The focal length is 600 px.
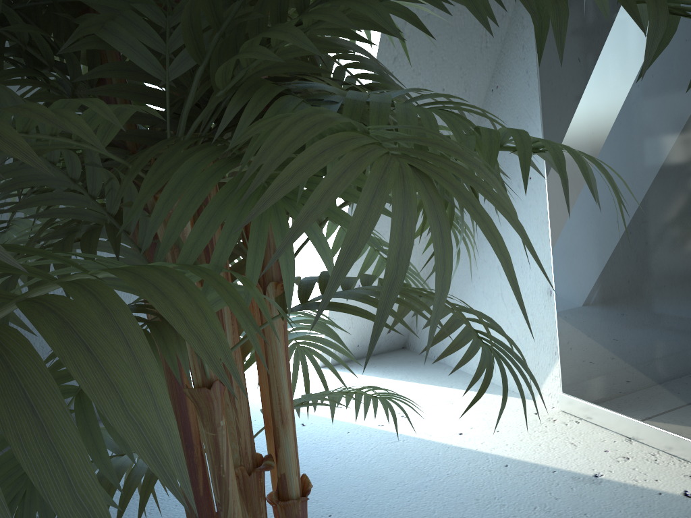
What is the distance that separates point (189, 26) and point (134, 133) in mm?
156

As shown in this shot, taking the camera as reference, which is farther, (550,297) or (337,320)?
(337,320)

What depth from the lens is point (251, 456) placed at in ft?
1.92

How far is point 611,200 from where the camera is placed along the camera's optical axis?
62.8 inches

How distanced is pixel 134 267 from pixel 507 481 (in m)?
1.43

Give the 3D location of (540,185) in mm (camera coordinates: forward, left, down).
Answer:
(1828, -597, -224)

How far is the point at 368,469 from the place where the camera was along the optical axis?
5.39ft

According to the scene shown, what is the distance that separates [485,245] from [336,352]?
2.81 ft

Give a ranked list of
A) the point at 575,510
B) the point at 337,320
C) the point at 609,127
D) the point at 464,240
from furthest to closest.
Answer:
the point at 337,320 → the point at 609,127 → the point at 575,510 → the point at 464,240

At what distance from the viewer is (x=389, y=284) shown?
0.67ft

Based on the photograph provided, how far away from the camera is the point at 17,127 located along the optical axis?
30 cm

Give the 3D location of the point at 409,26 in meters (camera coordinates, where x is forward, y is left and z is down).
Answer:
(1.72, -0.19, -0.67)

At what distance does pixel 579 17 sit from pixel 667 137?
16.6 inches

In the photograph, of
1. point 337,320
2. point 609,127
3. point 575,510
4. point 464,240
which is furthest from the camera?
point 337,320

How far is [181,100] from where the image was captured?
1.68 feet

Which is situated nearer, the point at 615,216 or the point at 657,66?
the point at 657,66

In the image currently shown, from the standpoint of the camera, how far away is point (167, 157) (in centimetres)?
41

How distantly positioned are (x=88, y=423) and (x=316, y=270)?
6.85 feet

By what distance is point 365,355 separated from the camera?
8.96 ft

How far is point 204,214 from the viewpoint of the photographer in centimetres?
36

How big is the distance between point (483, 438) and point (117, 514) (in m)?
1.43

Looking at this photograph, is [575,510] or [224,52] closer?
[224,52]

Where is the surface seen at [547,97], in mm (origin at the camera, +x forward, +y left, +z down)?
(1748, -590, -472)
